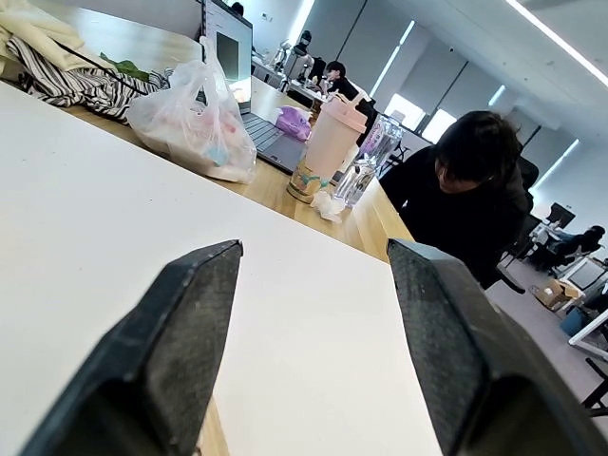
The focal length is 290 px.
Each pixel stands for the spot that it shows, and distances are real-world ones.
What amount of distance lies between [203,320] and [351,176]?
527 millimetres

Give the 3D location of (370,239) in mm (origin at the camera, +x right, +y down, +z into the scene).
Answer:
(121, 3, 567)

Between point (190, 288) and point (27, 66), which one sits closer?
point (190, 288)

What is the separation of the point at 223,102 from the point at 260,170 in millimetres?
144

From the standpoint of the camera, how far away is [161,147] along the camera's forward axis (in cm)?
40.5

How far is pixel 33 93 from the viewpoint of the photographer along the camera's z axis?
0.359 metres

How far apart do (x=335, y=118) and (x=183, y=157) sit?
23.8 centimetres

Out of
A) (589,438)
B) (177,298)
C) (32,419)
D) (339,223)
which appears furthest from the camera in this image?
(339,223)

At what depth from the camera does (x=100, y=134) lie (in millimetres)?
352

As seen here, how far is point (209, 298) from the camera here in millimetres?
76

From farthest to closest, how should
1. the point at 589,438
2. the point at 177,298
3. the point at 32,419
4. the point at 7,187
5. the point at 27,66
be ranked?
the point at 27,66, the point at 7,187, the point at 32,419, the point at 177,298, the point at 589,438

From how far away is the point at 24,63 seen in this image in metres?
0.350

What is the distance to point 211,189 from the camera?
1.256 feet

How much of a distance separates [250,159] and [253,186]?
47 mm

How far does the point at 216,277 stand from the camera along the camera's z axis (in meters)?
0.080

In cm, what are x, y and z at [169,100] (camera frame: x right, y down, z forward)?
(-19.4, -19.2, 40.0)

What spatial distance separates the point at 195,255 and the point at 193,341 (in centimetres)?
2.4

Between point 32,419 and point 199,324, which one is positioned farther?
point 32,419

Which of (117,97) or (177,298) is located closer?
(177,298)

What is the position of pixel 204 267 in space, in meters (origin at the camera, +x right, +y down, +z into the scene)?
(-0.026, 0.007, 0.073)

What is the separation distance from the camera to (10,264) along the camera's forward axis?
0.586ft

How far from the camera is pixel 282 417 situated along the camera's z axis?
0.620 feet

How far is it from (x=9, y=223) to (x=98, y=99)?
314 mm
